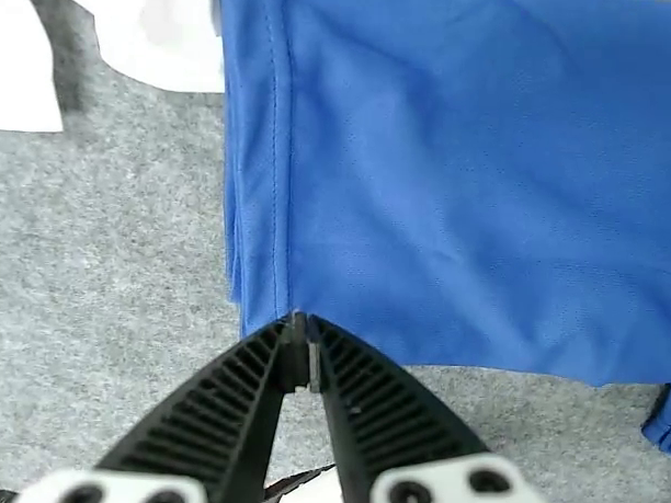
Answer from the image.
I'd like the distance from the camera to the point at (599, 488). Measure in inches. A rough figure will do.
~11 in

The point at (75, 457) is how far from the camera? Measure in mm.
~265 mm

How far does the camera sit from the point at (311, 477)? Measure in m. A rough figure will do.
~0.27 m

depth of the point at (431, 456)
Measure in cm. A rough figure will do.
~8 cm

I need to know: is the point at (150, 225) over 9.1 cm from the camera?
yep

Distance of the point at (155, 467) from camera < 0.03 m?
nope

